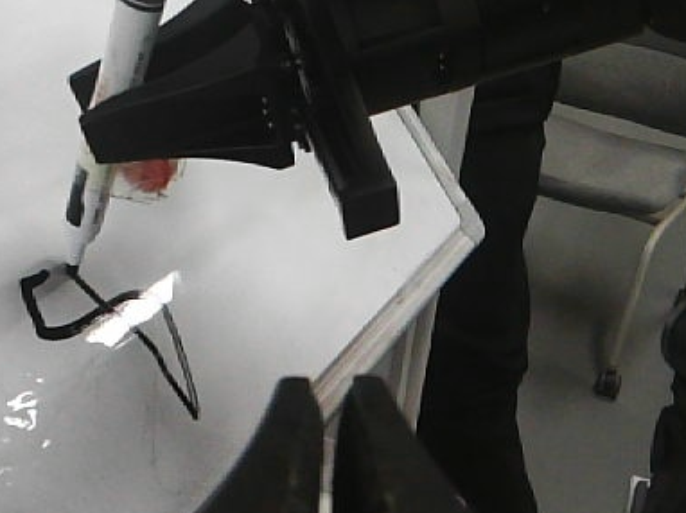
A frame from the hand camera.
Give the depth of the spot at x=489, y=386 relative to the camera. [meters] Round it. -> 1.23
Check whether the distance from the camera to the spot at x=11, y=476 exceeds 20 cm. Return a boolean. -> true
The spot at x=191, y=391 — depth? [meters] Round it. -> 0.39
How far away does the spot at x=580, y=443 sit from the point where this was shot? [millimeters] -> 1867
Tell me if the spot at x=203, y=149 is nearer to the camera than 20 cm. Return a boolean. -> false
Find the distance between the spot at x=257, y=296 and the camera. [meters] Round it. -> 0.45
